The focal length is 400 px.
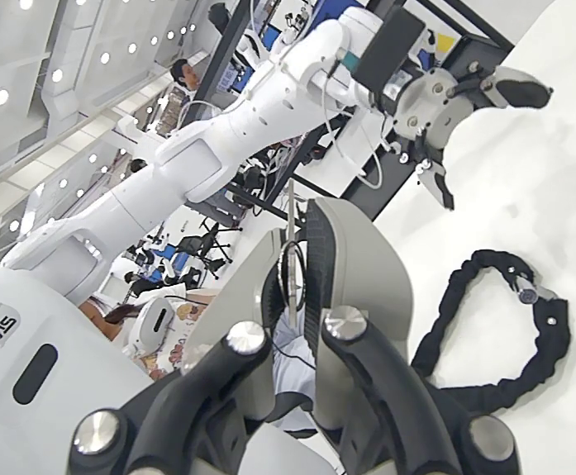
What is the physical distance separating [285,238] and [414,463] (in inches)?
2.95

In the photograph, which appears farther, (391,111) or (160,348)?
(160,348)

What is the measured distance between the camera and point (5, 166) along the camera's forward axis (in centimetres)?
483.2

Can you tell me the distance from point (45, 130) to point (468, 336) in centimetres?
606.6

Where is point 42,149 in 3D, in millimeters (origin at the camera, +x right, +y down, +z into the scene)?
(-3238, -1139, 5226)

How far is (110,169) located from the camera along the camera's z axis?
5.758 meters

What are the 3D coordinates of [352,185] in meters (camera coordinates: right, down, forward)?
(0.255, -0.211, 1.626)

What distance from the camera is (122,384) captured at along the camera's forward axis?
464mm

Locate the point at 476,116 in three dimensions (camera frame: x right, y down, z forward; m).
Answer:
(0.329, -0.212, 0.673)

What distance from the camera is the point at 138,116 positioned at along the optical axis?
5.734m

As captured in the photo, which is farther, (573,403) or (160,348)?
(160,348)

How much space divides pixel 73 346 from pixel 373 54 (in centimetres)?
42.1

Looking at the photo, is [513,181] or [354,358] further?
[513,181]

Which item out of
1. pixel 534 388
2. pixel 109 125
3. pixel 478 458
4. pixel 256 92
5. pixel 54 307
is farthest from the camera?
pixel 109 125

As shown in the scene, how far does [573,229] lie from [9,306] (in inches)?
23.66

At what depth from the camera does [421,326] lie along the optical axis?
57.7 cm

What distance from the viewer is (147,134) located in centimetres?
559.2

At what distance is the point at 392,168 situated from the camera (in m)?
1.352

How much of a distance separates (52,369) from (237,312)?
395 mm

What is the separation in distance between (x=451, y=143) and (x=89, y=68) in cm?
615.6

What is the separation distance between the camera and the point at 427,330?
0.561 meters

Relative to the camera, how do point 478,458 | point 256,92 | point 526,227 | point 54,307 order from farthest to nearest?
point 256,92 → point 526,227 → point 54,307 → point 478,458

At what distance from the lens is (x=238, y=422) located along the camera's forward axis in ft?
0.283
